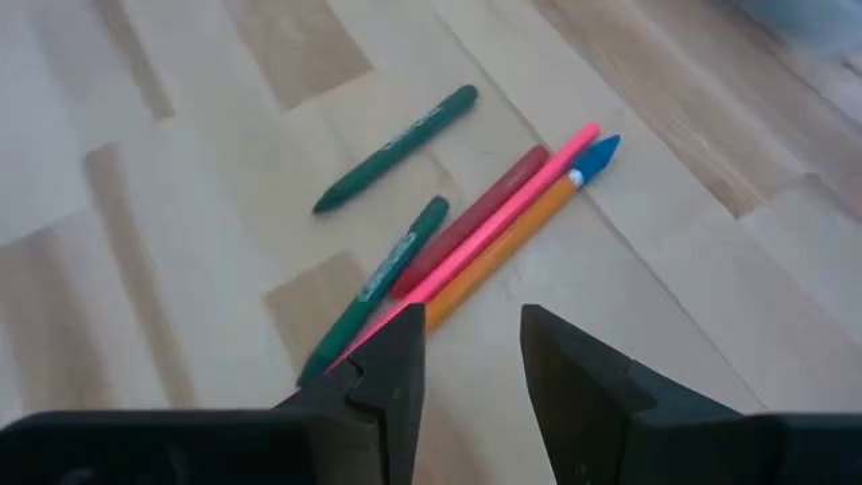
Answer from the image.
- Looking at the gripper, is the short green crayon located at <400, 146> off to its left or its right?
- It's left for the short green crayon located at <400, 146>.
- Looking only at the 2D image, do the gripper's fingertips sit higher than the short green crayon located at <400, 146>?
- No.
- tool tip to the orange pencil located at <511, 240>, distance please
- approx 6.5cm
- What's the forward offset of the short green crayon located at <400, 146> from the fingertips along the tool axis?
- It's 9.3cm.
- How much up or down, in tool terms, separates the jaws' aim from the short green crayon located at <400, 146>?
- Nudge it 3.0cm up.
